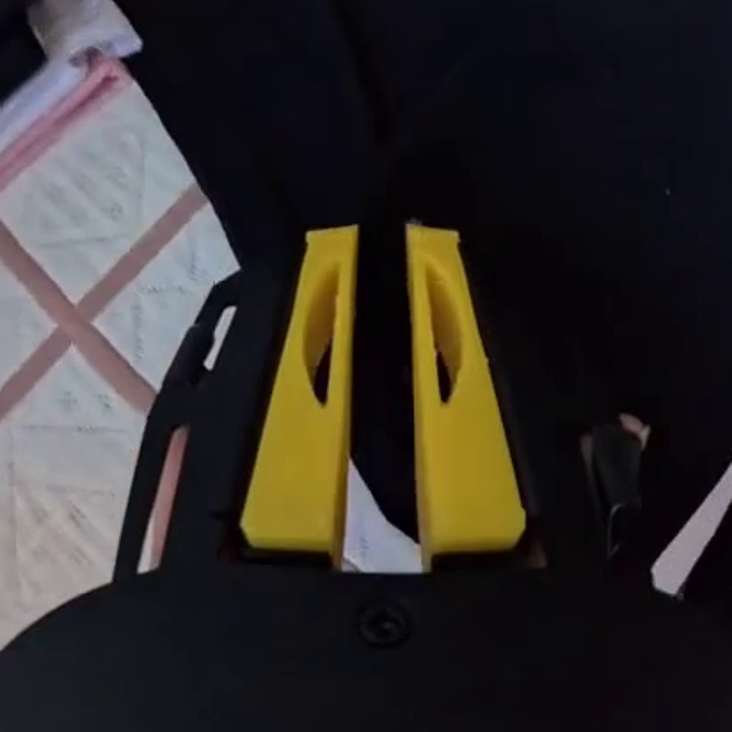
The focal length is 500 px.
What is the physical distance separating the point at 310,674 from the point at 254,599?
0.037ft

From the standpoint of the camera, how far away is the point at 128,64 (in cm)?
22.0

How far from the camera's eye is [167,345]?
214 millimetres

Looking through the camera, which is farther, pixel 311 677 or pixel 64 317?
pixel 64 317

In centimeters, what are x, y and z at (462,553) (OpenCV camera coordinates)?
(1.4, 2.7, 6.9)

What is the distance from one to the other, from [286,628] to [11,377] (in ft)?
0.731

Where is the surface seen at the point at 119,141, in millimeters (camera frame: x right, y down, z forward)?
(-131, -112, 222)

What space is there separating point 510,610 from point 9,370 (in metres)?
0.243

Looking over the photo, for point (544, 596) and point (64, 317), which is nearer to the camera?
point (544, 596)

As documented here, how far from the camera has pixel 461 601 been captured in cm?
5.7

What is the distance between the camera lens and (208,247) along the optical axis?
0.723 ft

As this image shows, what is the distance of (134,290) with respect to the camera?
0.216 meters

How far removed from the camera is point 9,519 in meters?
0.201

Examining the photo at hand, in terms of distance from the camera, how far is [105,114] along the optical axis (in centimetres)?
22.3

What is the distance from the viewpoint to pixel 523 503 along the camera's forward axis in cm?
7.3

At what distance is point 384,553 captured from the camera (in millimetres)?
215

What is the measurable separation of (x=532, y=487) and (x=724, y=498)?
265 millimetres

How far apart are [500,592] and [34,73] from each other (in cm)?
27.1

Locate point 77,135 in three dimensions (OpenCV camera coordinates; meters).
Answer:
(-0.159, -0.116, 0.222)

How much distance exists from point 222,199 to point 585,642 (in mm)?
223

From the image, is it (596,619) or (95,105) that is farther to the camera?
(95,105)
